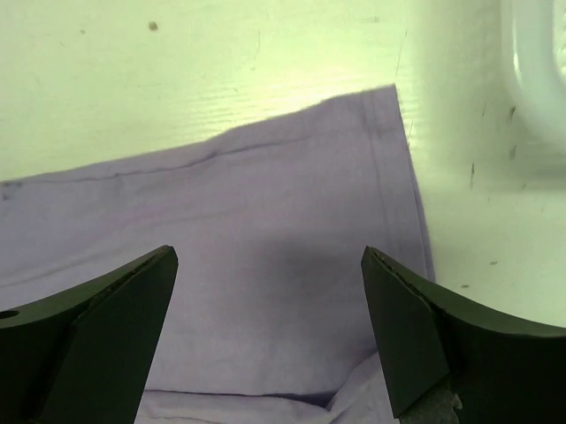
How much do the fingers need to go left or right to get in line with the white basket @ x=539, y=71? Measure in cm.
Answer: 15 cm right
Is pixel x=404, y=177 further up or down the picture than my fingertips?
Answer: up
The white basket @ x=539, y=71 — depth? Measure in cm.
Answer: about 19 cm
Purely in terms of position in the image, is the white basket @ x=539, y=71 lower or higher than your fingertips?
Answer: higher
